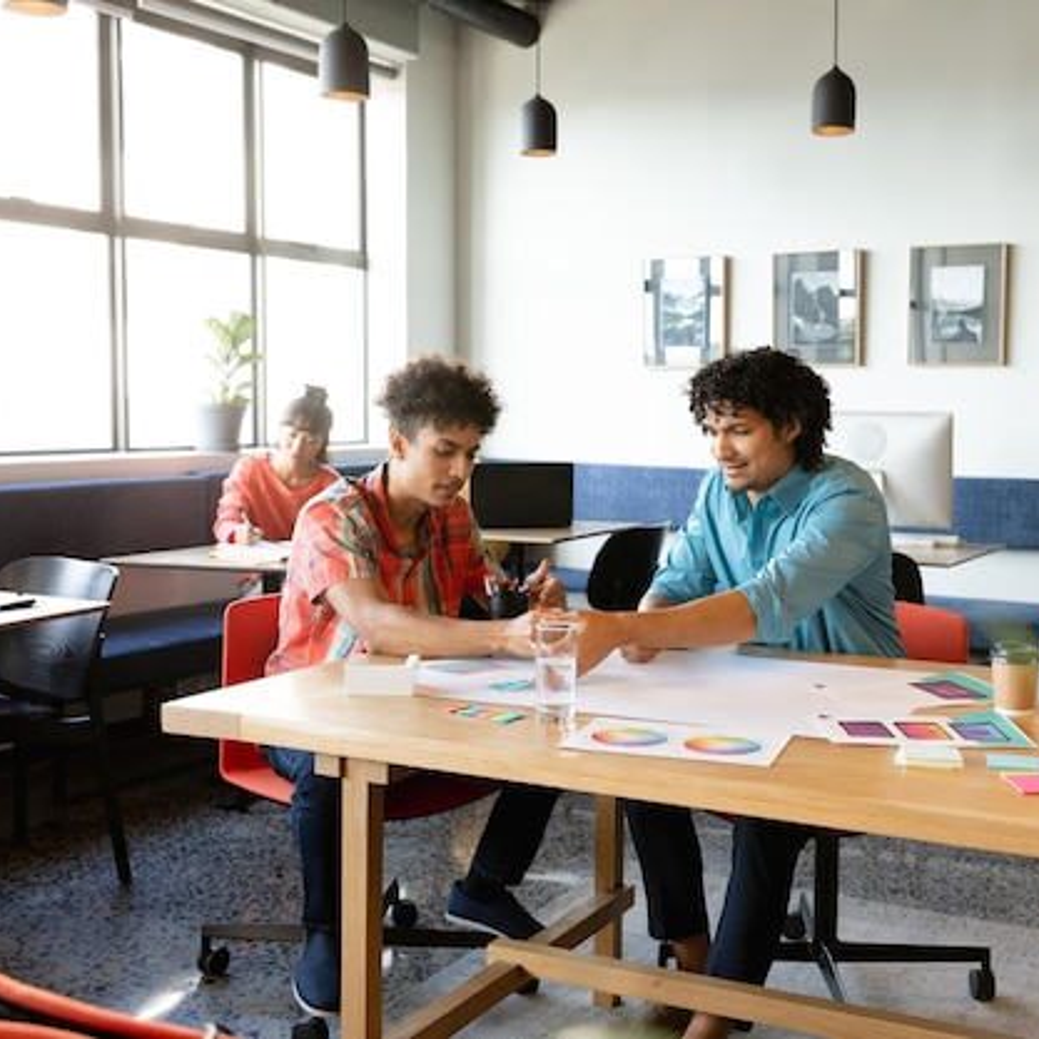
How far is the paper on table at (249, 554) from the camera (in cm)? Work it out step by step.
Edges: (209, 555), (291, 553)
Actual size: about 27.0 cm
Size in the image = sqrt((291 - 209)^2 + (555 - 553)^2) = 82 px
Focal length: about 1420 px
Distance from the camera = focal length * actual size / size in the image = 1420 * 27.0 / 82 = 467.6 cm
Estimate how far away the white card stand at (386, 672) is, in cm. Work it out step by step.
Edges: (343, 674), (418, 676)
Actual size: about 11.5 cm
Size in the image = sqrt((418 - 343)^2 + (676 - 674)^2) = 75 px
Distance from the camera = focal length * actual size / size in the image = 1420 * 11.5 / 75 = 217.7 cm
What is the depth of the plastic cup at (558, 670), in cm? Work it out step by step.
Edges: (556, 614), (556, 722)
Actual size: about 15.4 cm
Size in the image = 722 - 614 = 108 px
Distance from the camera = focal length * actual size / size in the image = 1420 * 15.4 / 108 = 202.5 cm
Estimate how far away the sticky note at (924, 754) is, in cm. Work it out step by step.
Edges: (893, 755), (963, 756)
Actual size: about 8.6 cm
Size in the image = sqrt((963 - 893)^2 + (756 - 755)^2) = 70 px
Distance from the camera = focal length * actual size / size in the image = 1420 * 8.6 / 70 = 174.5 cm
